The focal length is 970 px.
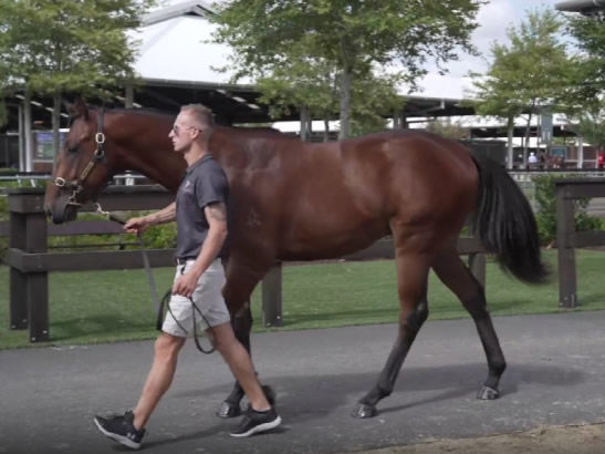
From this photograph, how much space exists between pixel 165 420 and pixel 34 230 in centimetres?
300

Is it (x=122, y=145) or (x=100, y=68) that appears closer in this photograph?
(x=122, y=145)

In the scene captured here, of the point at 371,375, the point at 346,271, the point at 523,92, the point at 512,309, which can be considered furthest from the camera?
the point at 523,92

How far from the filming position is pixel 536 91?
43.1 metres

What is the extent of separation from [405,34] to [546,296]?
19320 mm

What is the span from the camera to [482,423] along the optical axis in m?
5.70

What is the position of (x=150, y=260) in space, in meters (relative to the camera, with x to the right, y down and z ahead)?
(-1.34, 0.30, 8.59)

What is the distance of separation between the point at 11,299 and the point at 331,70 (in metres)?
25.7

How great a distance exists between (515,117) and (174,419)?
43000 millimetres

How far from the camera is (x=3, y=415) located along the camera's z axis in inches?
230

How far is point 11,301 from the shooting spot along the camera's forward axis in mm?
8742

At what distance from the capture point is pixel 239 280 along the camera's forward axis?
5743mm

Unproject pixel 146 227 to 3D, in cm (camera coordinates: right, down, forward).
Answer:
(-92, 0, 574)

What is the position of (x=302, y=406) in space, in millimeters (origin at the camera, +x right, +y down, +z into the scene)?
(0, 1127, 6102)

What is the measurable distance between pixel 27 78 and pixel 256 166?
2911 cm

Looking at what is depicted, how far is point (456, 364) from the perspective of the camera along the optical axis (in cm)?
741

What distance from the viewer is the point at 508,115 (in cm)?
4510

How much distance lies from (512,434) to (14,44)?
29852mm

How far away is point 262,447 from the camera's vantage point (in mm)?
5180

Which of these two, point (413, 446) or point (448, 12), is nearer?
point (413, 446)

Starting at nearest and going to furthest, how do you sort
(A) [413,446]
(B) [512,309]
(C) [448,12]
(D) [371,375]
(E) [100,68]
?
(A) [413,446] < (D) [371,375] < (B) [512,309] < (C) [448,12] < (E) [100,68]

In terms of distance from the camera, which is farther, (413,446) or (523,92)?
(523,92)

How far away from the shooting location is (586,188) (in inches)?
394
